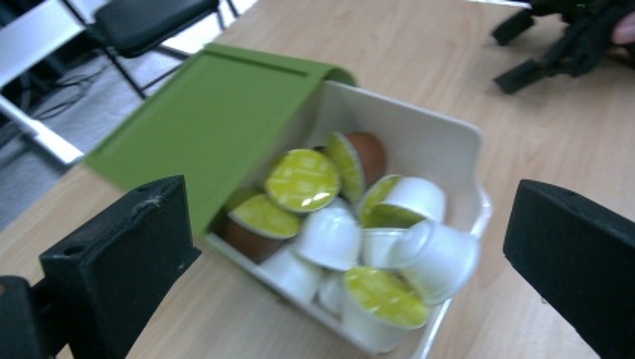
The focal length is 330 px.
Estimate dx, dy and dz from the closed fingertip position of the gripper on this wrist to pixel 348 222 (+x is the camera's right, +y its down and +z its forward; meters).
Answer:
(0.011, 0.021, 0.103)

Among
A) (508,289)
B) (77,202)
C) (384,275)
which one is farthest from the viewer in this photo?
(77,202)

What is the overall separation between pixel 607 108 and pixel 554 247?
32.4 cm

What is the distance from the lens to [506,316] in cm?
22.7

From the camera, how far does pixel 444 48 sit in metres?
0.40

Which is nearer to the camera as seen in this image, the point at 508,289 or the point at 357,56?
the point at 508,289

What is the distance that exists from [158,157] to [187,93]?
0.06m

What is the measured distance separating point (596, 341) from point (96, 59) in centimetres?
238.2

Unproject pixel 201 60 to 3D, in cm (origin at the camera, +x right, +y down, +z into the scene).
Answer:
(-9.5, -9.8, 26.5)

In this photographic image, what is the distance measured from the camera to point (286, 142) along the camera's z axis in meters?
0.24

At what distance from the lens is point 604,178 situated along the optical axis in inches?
10.42

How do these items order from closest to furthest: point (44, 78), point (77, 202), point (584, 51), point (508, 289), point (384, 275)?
point (384, 275), point (508, 289), point (584, 51), point (77, 202), point (44, 78)

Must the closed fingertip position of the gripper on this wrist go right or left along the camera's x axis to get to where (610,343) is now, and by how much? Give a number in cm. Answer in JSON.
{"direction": "right", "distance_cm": 4.7}

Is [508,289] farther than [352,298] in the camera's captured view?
Yes

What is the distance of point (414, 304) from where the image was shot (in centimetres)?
19.7

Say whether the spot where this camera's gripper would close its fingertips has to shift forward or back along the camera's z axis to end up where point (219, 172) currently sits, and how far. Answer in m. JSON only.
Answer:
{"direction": "forward", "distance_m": 0.078}

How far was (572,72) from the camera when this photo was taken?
0.934 ft

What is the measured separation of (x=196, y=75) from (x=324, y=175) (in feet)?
0.42

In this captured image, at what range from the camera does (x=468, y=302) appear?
237 mm

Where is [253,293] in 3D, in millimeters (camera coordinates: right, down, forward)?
(-54, 97, 276)

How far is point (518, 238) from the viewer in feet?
0.27

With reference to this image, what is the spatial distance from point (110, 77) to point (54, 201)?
1.68 meters

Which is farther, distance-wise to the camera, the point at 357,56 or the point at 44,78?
the point at 44,78

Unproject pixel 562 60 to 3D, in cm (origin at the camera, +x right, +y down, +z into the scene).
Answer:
(21.8, -10.6, 28.7)

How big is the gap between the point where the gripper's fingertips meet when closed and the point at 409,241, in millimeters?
107

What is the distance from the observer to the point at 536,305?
0.743 feet

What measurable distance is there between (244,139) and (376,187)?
0.10m
